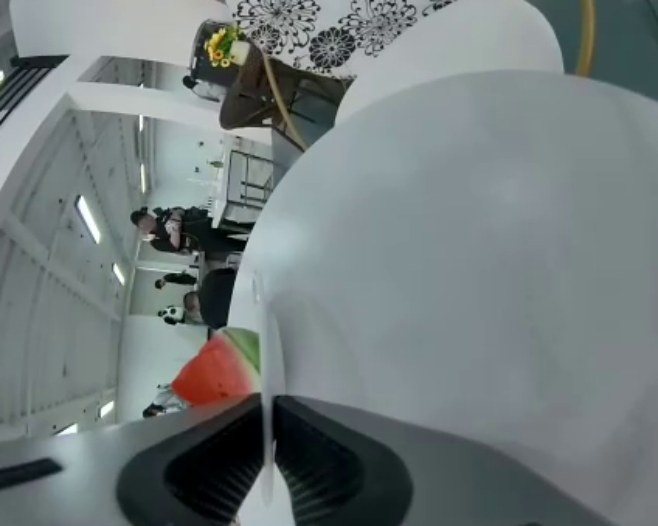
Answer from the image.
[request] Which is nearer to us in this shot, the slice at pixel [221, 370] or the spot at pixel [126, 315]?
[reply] the slice at pixel [221, 370]
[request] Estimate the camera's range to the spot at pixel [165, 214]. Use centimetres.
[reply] 194.5 centimetres
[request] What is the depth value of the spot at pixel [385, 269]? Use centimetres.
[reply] 10.9 centimetres
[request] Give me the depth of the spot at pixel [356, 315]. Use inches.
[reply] 4.9 inches
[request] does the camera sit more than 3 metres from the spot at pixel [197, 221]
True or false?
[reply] false
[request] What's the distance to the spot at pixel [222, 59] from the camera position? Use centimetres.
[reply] 72.3 centimetres
